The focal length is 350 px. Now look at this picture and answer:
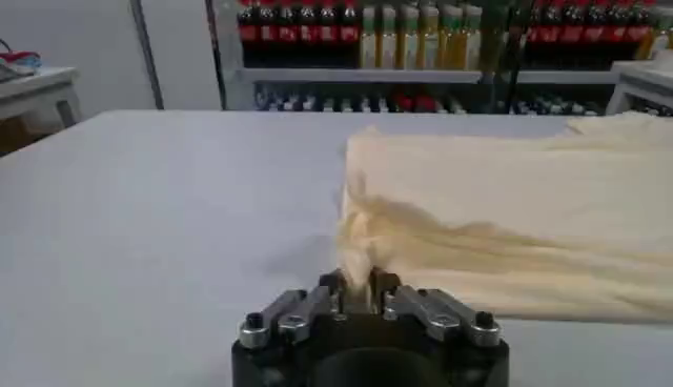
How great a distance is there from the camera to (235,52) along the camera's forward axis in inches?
49.06

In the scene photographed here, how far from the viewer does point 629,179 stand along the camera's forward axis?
35.6 cm

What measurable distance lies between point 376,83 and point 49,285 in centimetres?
137.4

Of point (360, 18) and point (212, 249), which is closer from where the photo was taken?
point (212, 249)

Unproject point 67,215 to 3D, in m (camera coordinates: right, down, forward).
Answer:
(-0.230, 0.014, 0.293)

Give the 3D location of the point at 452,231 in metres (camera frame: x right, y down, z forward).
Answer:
(0.088, 0.026, 0.266)

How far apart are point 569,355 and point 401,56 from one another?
3.973ft

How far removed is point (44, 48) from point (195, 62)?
2.619 ft

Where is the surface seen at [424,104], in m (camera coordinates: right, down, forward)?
(0.330, -0.356, 1.322)

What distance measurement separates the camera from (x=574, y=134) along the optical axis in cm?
47.8

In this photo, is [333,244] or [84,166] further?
[84,166]

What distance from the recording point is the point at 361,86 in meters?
1.468

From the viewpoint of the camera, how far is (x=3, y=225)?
27.9 centimetres

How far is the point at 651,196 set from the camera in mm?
327

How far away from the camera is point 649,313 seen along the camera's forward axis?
0.201 meters

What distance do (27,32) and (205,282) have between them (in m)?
2.373

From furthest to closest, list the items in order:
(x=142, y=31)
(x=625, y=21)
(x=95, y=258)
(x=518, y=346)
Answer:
1. (x=142, y=31)
2. (x=625, y=21)
3. (x=95, y=258)
4. (x=518, y=346)

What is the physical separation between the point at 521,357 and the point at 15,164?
504 mm

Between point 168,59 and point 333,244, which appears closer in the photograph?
point 333,244

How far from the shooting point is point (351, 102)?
141.8 cm

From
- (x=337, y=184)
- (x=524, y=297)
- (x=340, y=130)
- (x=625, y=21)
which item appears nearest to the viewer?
(x=524, y=297)

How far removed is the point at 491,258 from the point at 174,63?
6.661 ft

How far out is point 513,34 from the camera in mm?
1093
